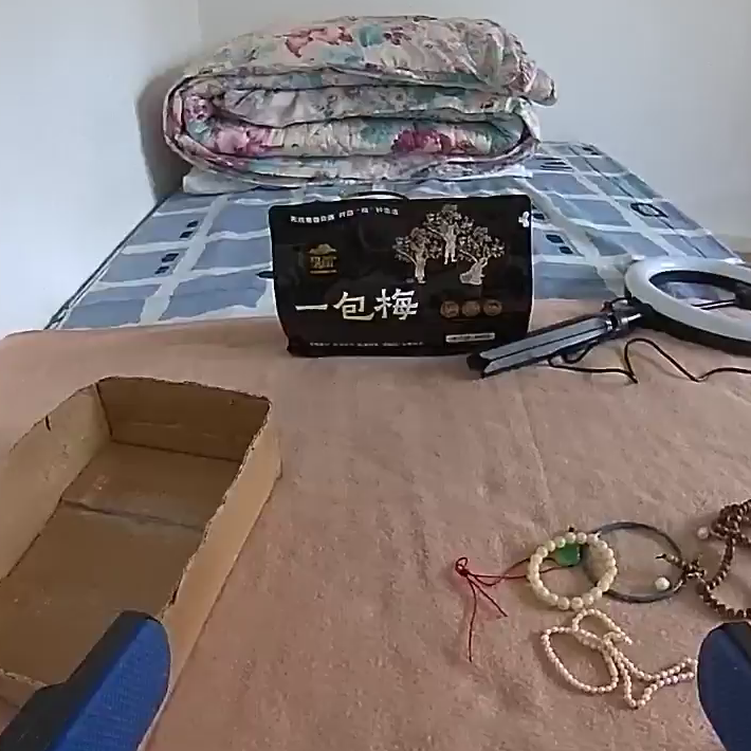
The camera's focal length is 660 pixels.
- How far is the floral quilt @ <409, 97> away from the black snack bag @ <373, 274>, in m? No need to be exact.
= 0.72
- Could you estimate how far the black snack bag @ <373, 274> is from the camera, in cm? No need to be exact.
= 58
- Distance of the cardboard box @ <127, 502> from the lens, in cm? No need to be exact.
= 44
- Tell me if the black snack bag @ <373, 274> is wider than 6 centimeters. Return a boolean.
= True
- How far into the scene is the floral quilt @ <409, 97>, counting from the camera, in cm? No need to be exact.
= 112
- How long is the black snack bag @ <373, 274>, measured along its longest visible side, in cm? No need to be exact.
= 24
